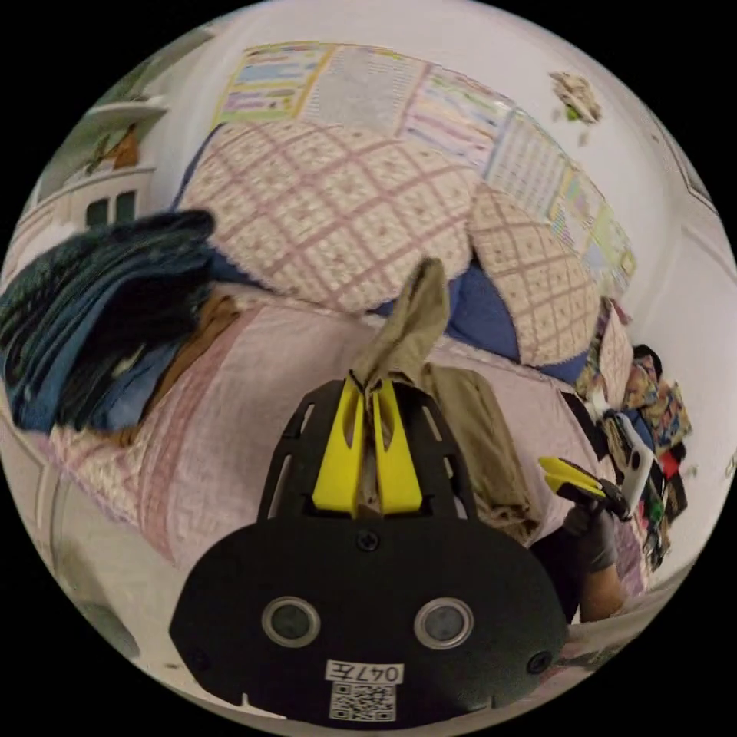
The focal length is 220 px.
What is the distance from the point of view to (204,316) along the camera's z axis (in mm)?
732

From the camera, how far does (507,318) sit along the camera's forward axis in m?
1.303

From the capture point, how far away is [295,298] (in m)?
1.091

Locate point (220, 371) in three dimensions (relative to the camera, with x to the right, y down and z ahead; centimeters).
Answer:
(-51.3, -1.6, 62.7)

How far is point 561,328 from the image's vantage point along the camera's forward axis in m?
1.390

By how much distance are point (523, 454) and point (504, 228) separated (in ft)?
4.595

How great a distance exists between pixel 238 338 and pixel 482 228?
59.79 inches

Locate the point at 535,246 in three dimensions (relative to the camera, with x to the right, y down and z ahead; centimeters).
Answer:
(117.5, -93.5, 113.0)

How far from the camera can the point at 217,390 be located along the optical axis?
579 millimetres

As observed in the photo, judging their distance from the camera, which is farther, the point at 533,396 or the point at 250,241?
the point at 533,396

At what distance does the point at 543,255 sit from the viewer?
115.5 cm

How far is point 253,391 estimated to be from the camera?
2.059ft

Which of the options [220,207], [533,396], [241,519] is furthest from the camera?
[533,396]

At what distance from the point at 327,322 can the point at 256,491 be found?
823mm

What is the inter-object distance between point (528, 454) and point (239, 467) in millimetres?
1189

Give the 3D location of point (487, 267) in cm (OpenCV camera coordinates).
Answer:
(75.2, -71.0, 120.7)

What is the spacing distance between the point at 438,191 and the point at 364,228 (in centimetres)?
52.6

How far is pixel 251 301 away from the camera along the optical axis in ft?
3.199

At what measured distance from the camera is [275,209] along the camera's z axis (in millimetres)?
844

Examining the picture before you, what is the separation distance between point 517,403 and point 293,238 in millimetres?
1555

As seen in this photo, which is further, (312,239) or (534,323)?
(534,323)

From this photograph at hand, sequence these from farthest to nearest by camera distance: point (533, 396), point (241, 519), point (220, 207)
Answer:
point (533, 396), point (220, 207), point (241, 519)

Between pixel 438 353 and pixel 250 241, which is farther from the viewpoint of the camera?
pixel 438 353
